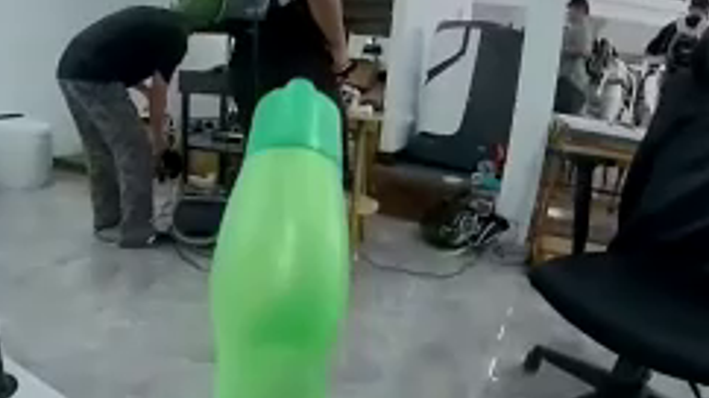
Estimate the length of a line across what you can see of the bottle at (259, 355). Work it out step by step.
Physical span ≈ 3.3 cm
Edge pixels: (215, 353), (329, 360)
Span in pixels = √((329 − 215)² + (360 − 353)²) = 114 px
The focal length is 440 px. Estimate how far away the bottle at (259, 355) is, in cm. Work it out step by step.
Depth = focal length × physical span ÷ span in pixels = 440 × 3.3 ÷ 114 = 12.7 cm
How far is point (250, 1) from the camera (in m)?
1.246
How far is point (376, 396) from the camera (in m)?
1.167
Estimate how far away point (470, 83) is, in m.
2.761
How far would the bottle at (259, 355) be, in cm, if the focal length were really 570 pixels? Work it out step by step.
Depth = focal length × physical span ÷ span in pixels = 570 × 3.3 ÷ 114 = 16.5 cm
